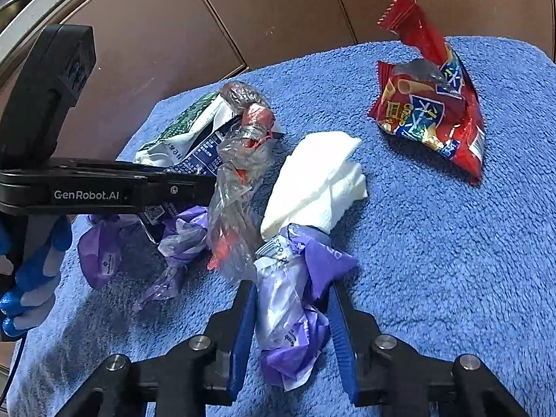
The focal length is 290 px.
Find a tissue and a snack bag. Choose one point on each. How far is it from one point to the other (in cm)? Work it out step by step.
Tissue: at (319, 182), depth: about 12.9 cm
Snack bag: at (435, 108), depth: about 12.6 cm
Offset across the image: about 7.3 cm
Depth offset = 12.9 - 12.6 = 0.3 cm
Straight-line distance = sqrt(offset across the image^2 + depth offset^2) = sqrt(7.3^2 + 0.3^2) = 7.3 cm
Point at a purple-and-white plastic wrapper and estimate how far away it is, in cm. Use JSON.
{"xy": [292, 311], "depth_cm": 10.5}
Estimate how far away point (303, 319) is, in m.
0.106
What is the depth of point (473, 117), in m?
0.122
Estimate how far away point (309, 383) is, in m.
0.107
